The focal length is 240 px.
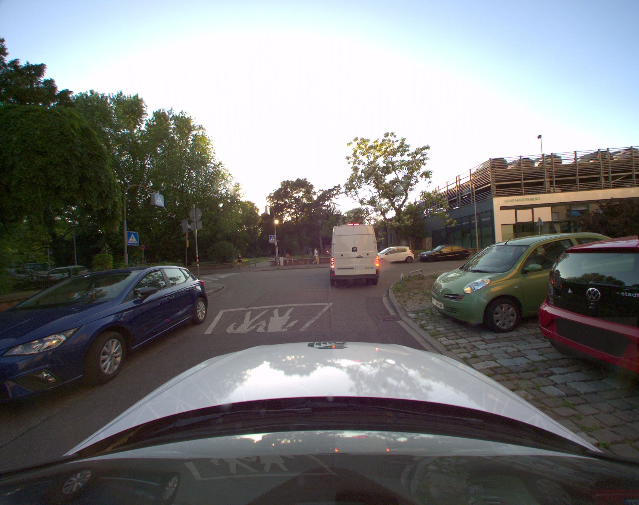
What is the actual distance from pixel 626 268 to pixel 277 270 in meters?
20.1

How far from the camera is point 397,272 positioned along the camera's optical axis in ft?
48.7

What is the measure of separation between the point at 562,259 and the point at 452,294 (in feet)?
6.31

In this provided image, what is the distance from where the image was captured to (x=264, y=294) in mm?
8935

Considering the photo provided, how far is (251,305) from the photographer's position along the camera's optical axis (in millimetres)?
7344

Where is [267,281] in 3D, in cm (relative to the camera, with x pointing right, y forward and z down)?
(-308, 1303, 166)

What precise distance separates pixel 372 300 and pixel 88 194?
8.64 meters

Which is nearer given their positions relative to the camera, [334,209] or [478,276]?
[478,276]

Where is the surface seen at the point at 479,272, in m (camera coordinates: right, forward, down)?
(2.96, 4.54, 0.41)

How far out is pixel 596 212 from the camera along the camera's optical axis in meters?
9.23

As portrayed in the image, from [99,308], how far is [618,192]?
1516 inches

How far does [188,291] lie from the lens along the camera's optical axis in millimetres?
5067

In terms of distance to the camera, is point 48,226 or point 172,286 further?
point 48,226

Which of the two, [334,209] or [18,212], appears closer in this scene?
[18,212]

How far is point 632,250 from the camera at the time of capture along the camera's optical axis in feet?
7.30

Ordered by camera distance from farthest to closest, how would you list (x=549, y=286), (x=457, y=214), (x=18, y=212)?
(x=457, y=214), (x=18, y=212), (x=549, y=286)

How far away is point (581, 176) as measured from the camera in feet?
95.2

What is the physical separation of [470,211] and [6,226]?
1354 inches

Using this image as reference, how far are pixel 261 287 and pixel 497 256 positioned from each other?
919 cm

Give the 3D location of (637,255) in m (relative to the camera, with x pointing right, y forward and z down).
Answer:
(2.88, 2.20, 0.04)

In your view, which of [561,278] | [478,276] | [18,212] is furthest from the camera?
[18,212]

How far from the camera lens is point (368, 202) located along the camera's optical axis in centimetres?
2374

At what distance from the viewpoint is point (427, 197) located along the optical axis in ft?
84.2
